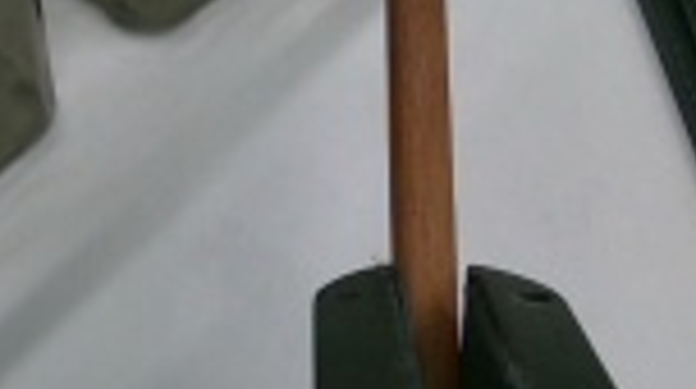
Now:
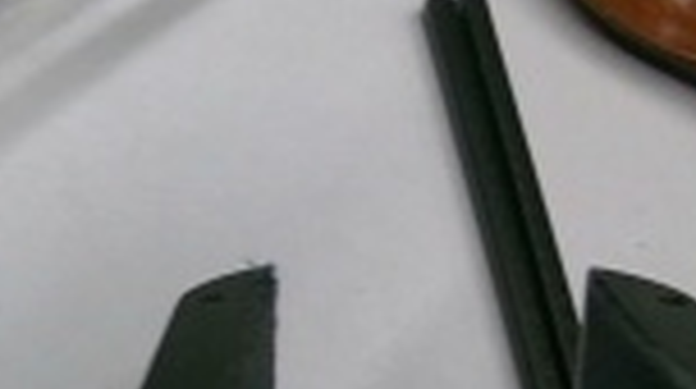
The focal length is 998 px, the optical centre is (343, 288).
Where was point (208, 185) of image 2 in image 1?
[476, 102]
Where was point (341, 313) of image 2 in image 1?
[593, 205]
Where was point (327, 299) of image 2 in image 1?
[581, 194]
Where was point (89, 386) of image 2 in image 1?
hidden
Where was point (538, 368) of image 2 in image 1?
out of view
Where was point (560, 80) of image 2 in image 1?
out of view
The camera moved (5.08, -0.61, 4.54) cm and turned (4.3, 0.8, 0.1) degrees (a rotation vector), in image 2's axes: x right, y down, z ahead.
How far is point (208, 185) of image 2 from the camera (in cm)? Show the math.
In image 1: (476, 102)
Lens distortion: small
Corrected for the turn = (476, 102) rotated by (-4.3, -0.8, -0.1) degrees = (460, 179)
Parallax in x = 460 - 208 = 252 px
Pixels from centre = 460 - 343 = 117 px
Depth = (focal length · move right - pixels from centre · move ahead) / parallax = (998 · 5.08 - 117 · 4.54) / 252 = (5069.84 - 531.18) / 252 = 4538.66 / 252 = 18.0 cm
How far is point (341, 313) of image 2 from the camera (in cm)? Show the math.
In image 1: (593, 205)
Lens distortion: small
Corrected for the turn = (593, 205) rotated by (-4.3, -0.8, -0.1) degrees = (577, 280)
Parallax in x = 577 - 341 = 236 px
Pixels from centre = 577 - 343 = 234 px
Depth = (focal length · move right - pixels from centre · move ahead) / parallax = (998 · 5.08 - 234 · 4.54) / 236 = (5069.84 - 1062.36) / 236 = 4007.48 / 236 = 17.0 cm
